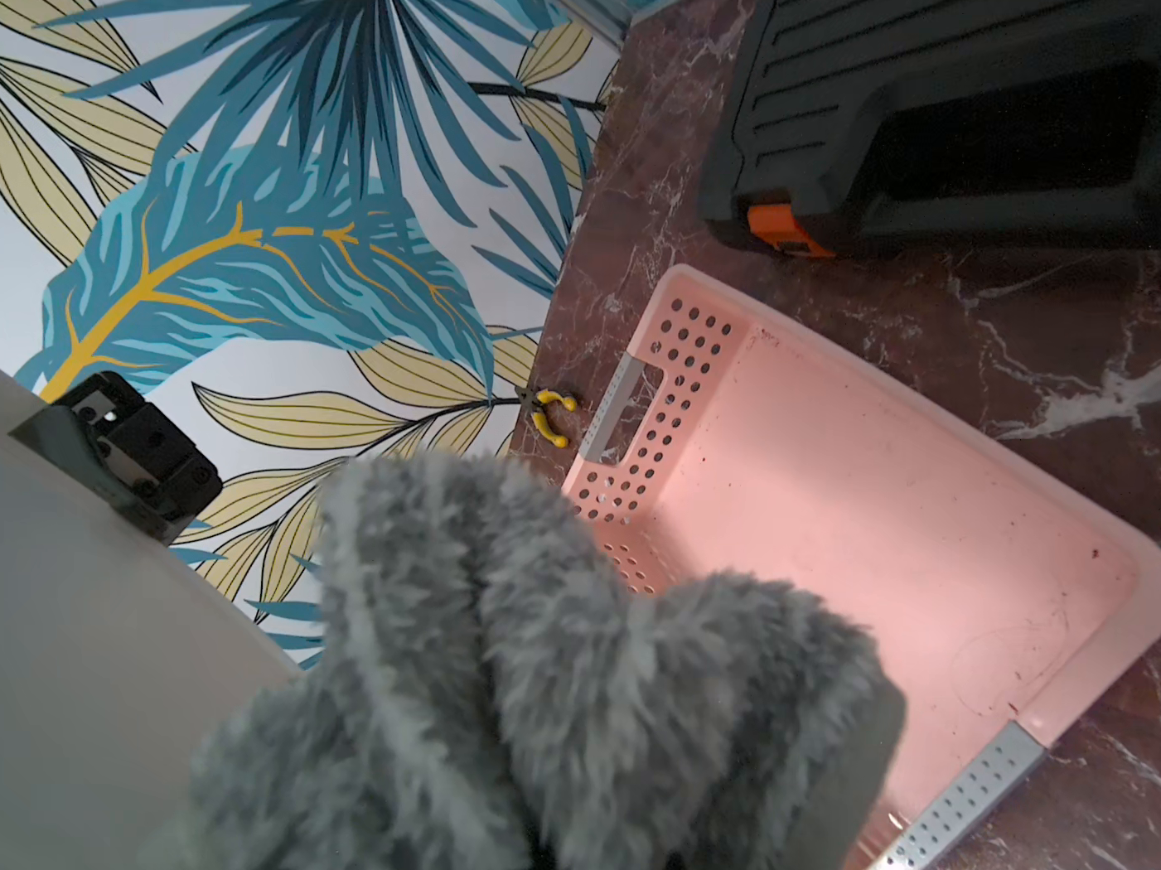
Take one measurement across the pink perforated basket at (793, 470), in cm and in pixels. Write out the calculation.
Actual span ≈ 29.5 cm
Opposite edges: (614, 381), (1025, 774)
Span in pixels = √((1025 − 614)² + (774 − 381)²) = 569 px
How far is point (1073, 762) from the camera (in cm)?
23.1
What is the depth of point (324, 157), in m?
0.591
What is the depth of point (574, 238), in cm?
66.3
